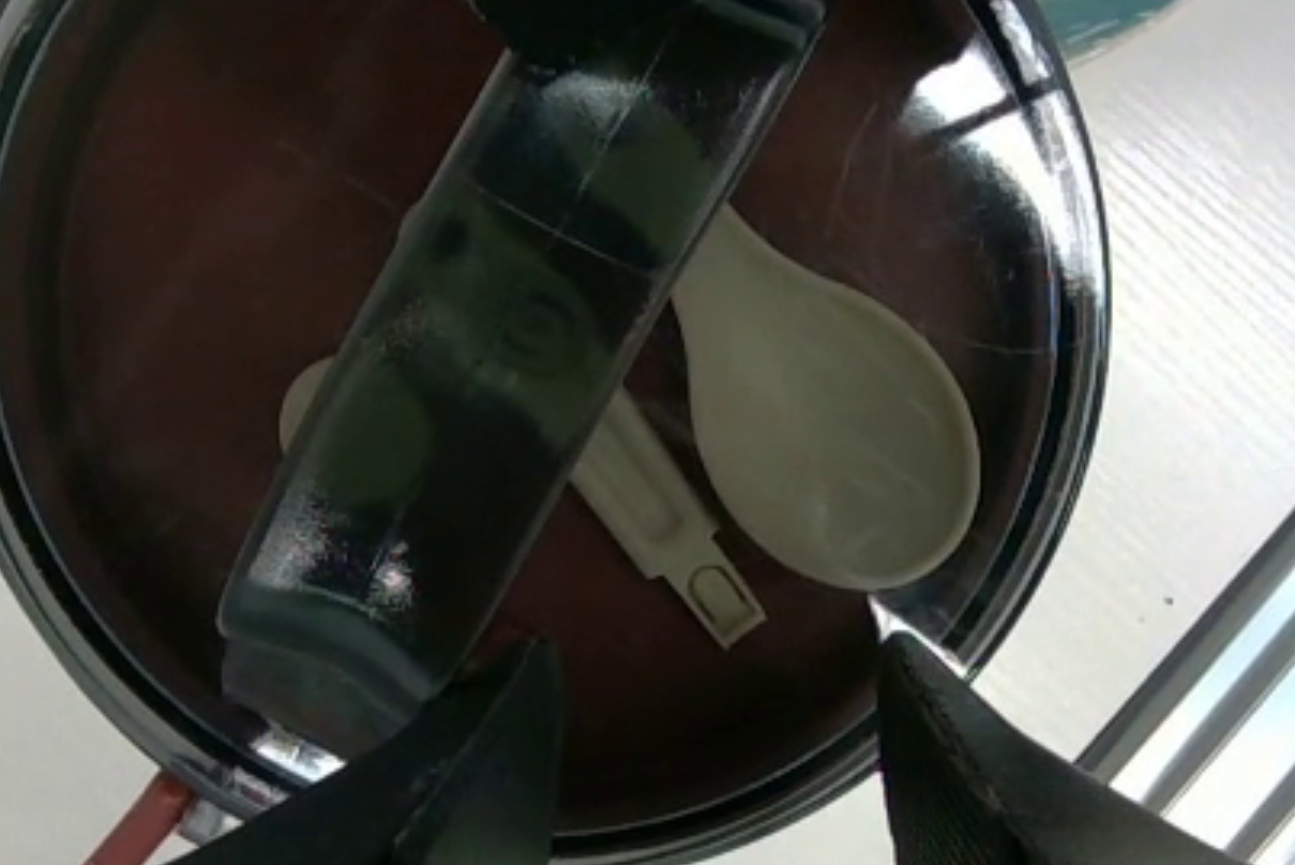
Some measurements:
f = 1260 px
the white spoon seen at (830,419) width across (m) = 0.042
